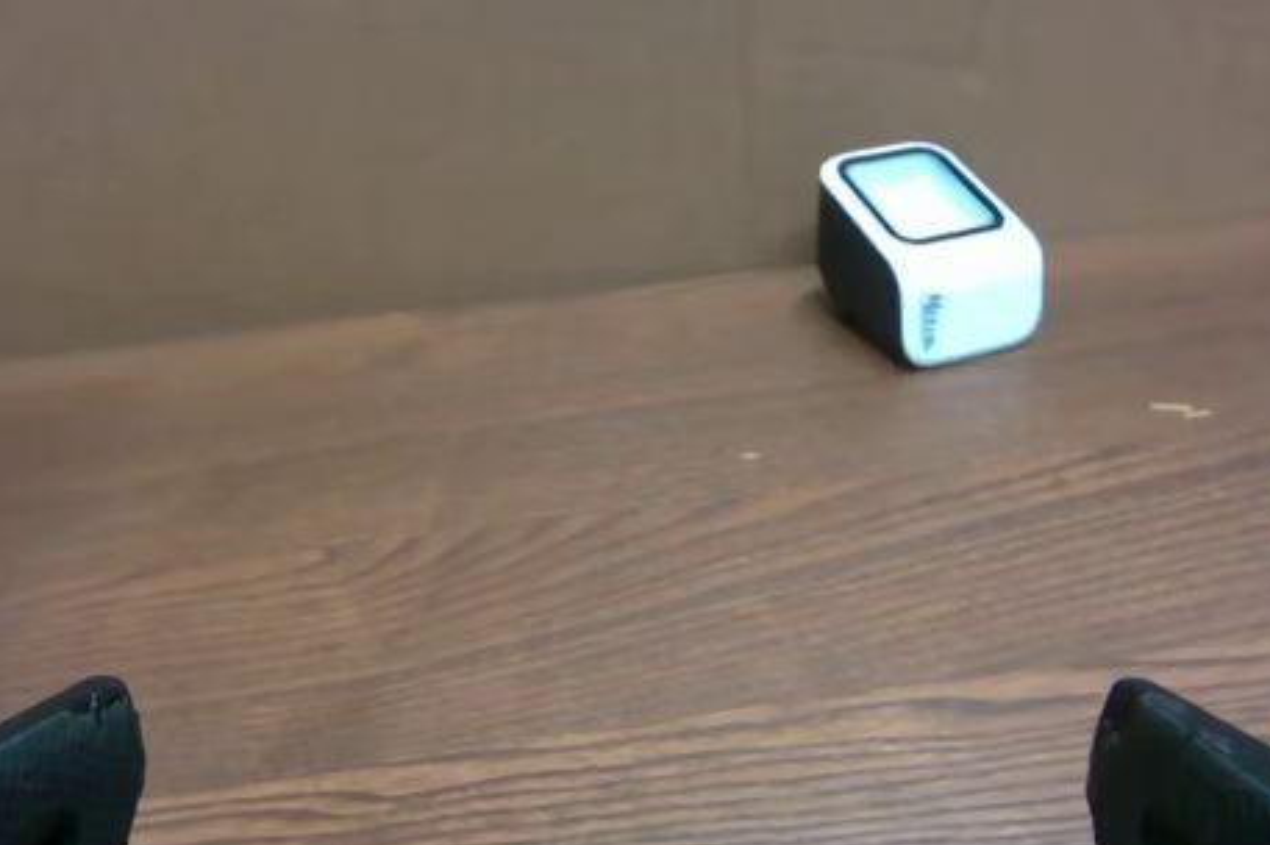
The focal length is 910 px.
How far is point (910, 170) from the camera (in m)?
0.52
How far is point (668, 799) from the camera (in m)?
0.28
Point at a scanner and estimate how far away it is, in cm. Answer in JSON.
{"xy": [929, 254], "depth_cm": 47.2}
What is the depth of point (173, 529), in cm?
41.9
